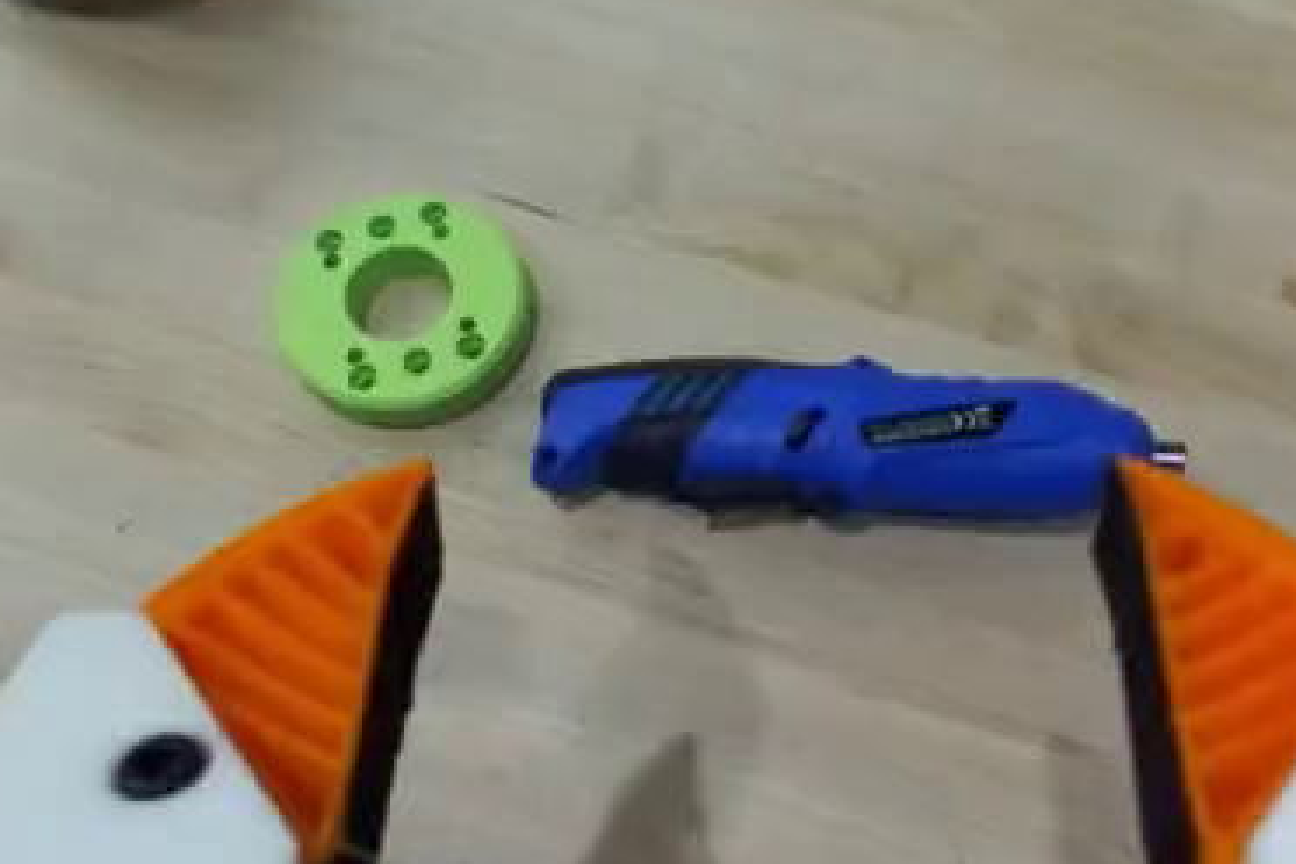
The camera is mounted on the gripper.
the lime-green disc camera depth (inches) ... 17
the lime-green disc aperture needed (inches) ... 4
